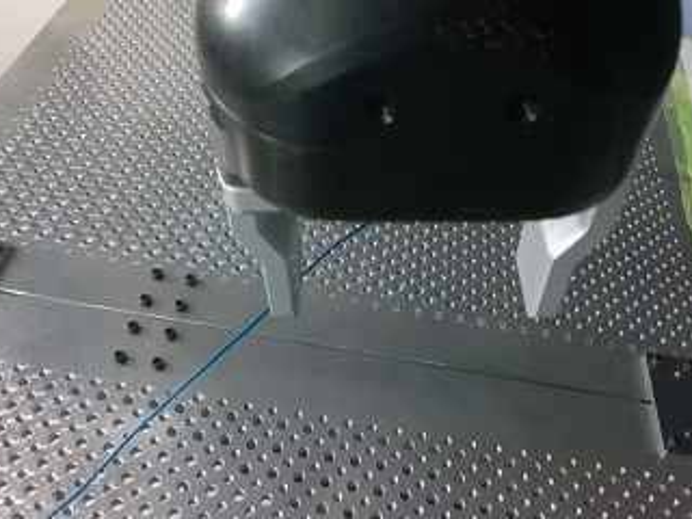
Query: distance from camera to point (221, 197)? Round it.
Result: Around 67 centimeters
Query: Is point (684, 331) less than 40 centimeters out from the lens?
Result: No
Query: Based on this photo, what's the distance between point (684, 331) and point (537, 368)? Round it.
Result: Around 16 centimeters
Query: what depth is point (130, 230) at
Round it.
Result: Around 63 centimeters
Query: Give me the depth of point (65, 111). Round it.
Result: Around 73 centimeters
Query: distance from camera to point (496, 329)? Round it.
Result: Around 59 centimeters
